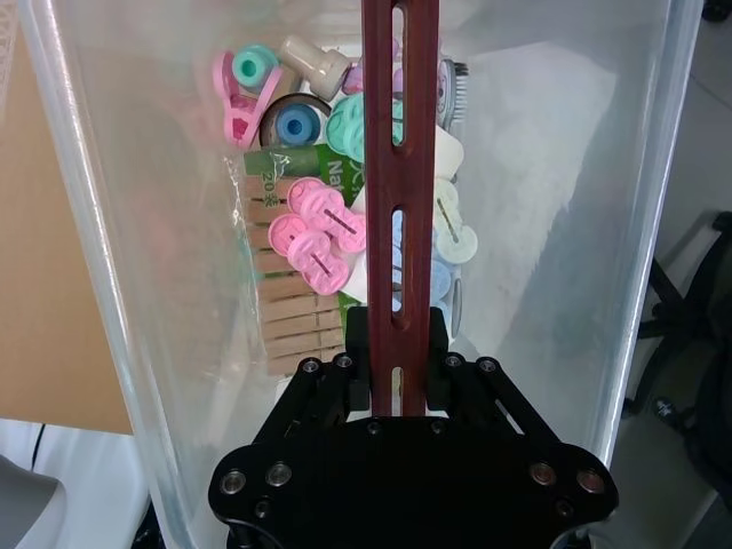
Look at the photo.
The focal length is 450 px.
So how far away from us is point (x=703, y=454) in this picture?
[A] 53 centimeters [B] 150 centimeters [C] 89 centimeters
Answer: C
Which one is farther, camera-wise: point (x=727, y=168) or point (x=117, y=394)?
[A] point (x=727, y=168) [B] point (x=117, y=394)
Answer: A
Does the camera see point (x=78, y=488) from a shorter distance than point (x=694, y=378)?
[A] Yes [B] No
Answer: A
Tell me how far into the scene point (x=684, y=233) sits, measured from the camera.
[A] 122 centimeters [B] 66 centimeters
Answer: A
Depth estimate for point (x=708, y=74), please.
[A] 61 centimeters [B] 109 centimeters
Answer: B
